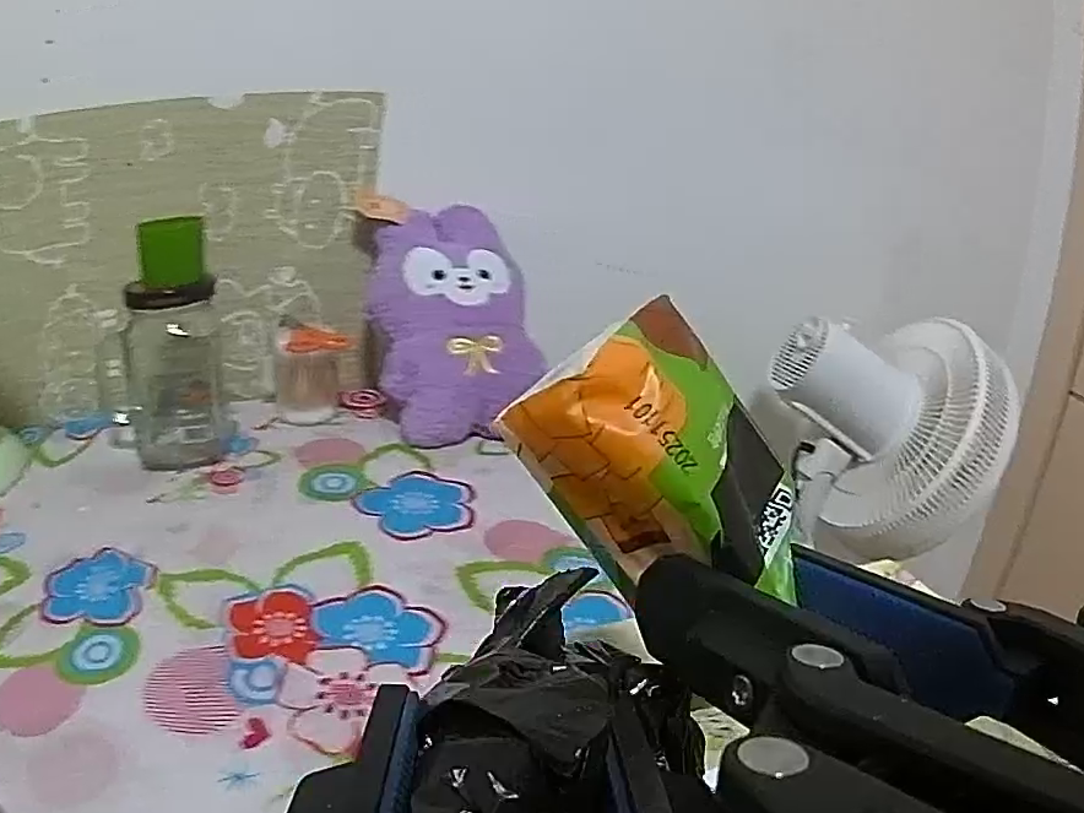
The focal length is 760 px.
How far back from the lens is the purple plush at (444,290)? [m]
Around 0.603 m.
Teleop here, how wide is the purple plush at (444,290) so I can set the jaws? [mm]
Around 120 mm.
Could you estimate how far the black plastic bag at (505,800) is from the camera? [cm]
Around 9.5 cm.
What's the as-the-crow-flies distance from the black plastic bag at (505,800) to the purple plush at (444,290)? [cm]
Around 55.7 cm.
